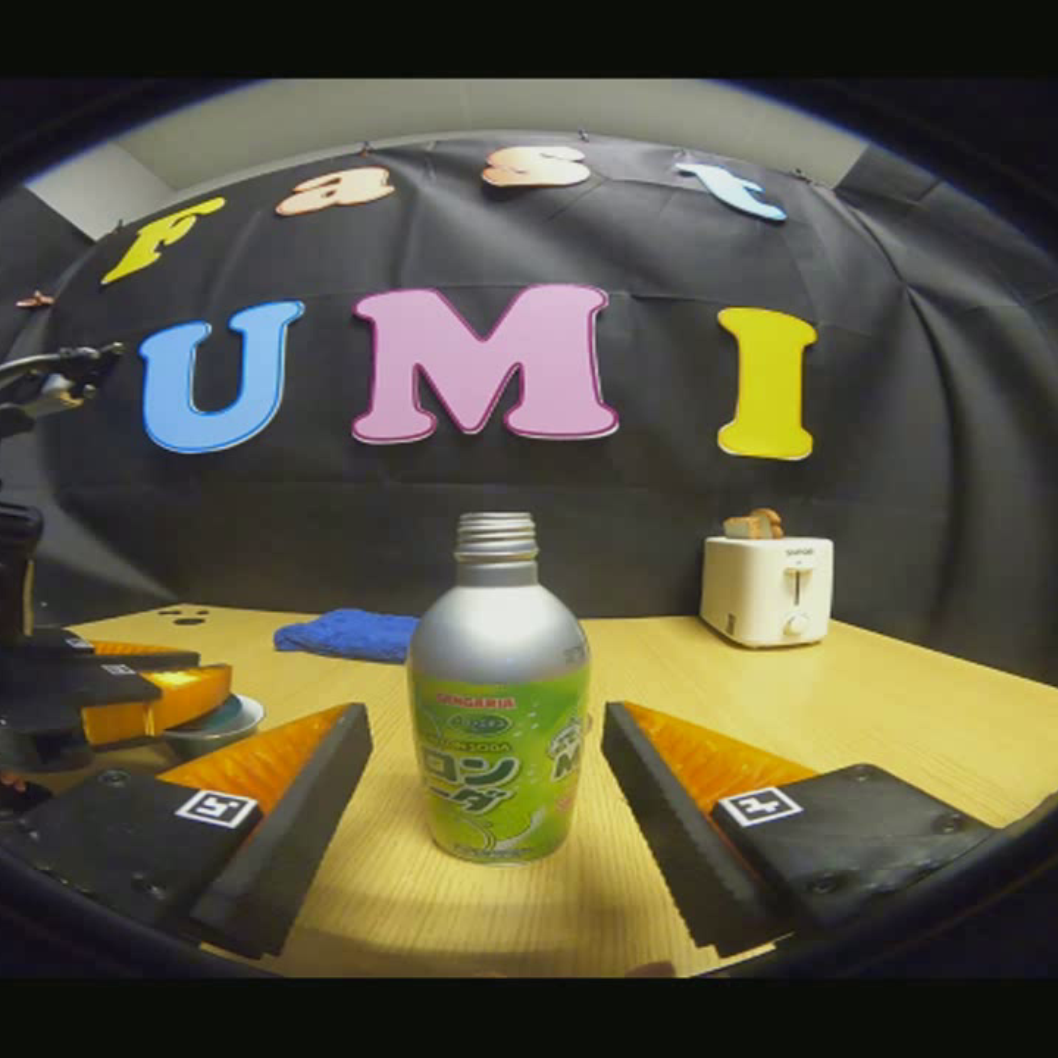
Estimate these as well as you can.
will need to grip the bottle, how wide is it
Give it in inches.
Side to side, the width of the bottle is about 2.4 inches.
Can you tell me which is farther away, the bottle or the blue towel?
In terms of distance to the camera, between the bottle and the blue towel the larger belongs to the blue towel.
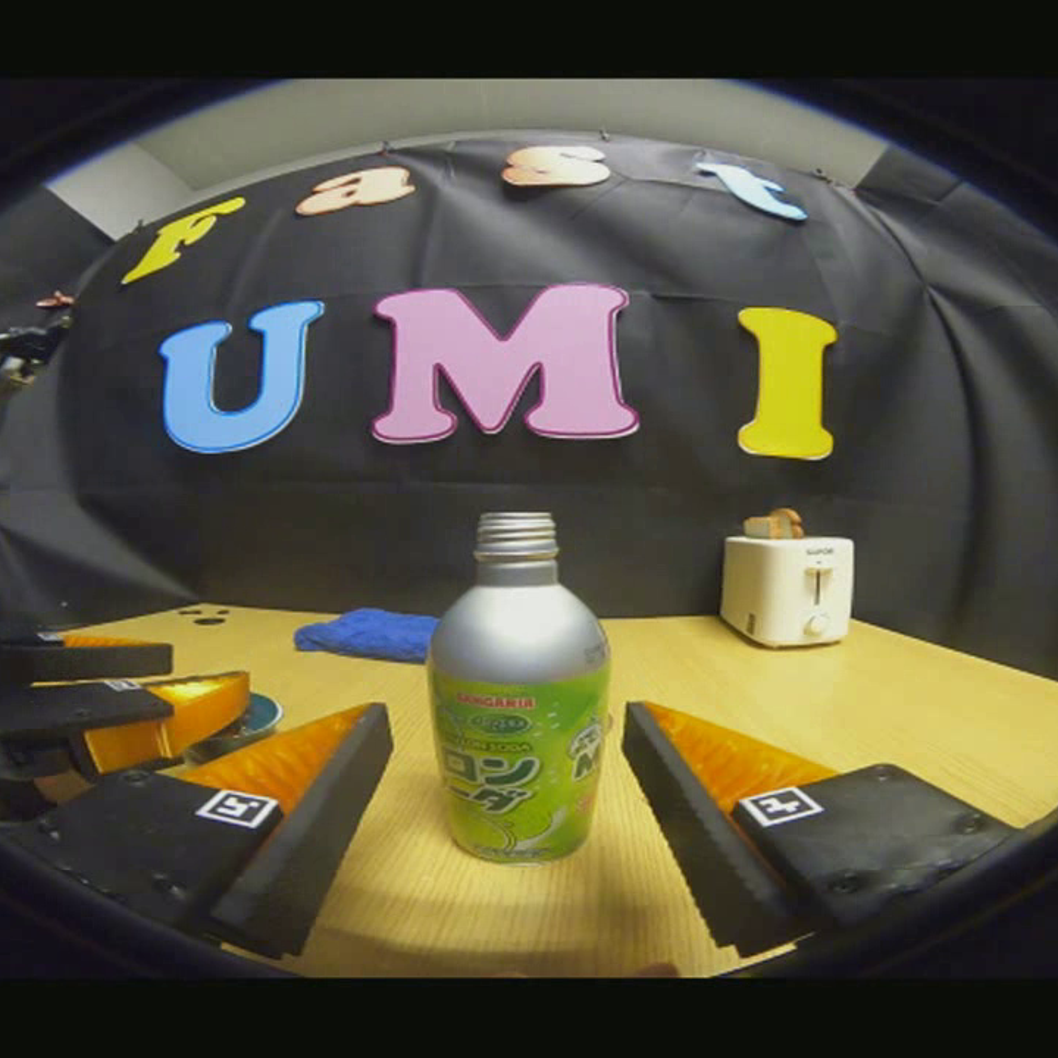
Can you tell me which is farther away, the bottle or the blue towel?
In terms of distance to the camera, between the bottle and the blue towel the larger belongs to the blue towel.
